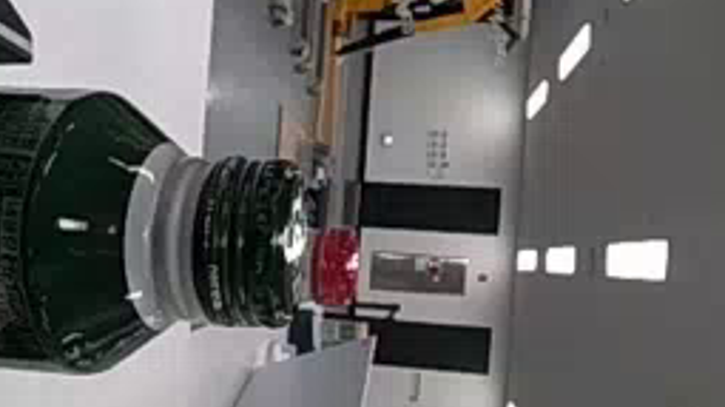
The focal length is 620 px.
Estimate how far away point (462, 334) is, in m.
10.381
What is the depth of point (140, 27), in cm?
37.6
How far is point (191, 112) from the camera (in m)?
0.466
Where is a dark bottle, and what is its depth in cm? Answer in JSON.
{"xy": [21, 234], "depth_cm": 12.1}
